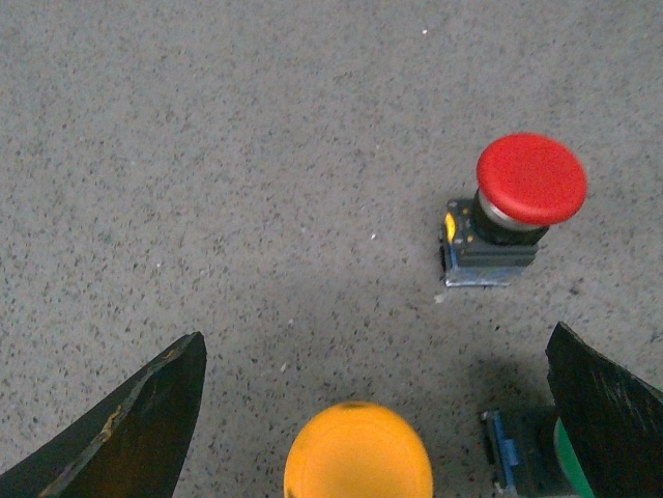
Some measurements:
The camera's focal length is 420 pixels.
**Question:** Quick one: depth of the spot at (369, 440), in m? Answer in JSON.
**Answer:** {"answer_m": 0.106}

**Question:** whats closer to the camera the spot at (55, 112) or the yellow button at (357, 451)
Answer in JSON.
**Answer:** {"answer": "yellow button at (357, 451)"}

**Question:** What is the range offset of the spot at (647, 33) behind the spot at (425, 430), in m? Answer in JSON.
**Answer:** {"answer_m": 0.115}

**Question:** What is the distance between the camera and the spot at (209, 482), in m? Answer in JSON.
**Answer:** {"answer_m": 0.167}

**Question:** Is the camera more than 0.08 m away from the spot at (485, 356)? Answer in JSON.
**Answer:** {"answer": true}

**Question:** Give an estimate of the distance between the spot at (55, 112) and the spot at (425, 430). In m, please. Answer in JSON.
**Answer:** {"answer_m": 0.288}

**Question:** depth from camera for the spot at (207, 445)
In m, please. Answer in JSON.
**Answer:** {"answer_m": 0.173}

